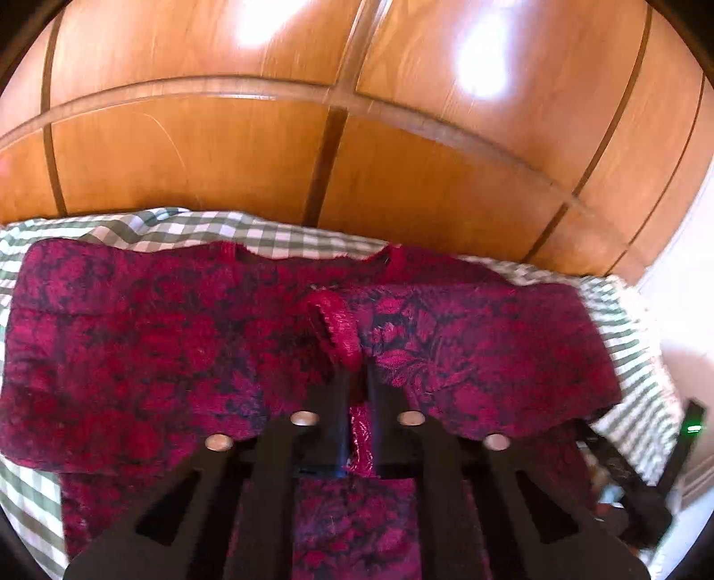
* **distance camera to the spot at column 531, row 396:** 16.1 cm
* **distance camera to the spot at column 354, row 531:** 10.1 cm
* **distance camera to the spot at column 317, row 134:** 25.4 cm
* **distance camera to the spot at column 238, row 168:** 26.2 cm
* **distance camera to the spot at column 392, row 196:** 32.5 cm
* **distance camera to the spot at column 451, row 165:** 29.9 cm
